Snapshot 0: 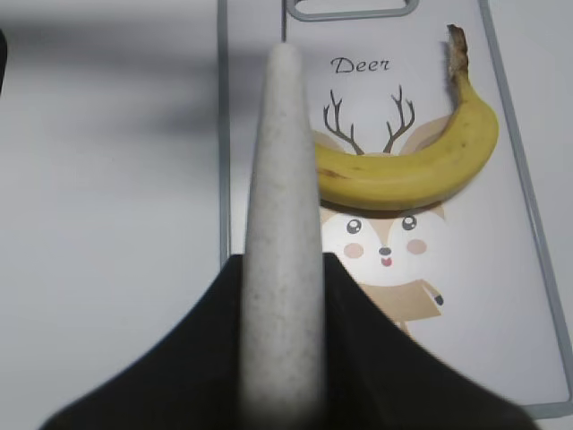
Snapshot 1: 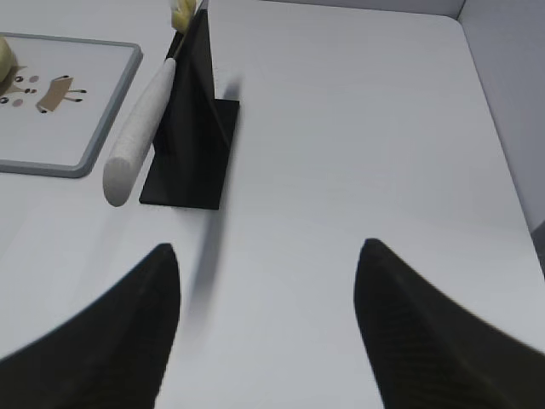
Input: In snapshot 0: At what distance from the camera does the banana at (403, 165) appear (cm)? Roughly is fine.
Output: 29
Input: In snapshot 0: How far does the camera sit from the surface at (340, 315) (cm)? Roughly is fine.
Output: 9
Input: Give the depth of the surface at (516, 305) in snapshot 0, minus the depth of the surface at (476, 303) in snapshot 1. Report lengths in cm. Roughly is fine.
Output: -8
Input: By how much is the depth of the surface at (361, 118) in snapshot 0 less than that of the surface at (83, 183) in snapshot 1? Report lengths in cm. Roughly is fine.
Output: 9
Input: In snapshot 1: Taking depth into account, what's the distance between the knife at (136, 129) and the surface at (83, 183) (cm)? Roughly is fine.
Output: 19
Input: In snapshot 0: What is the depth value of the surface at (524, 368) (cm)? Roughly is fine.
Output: 28
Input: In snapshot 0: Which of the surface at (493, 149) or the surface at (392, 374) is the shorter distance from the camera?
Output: surface at (392, 374)
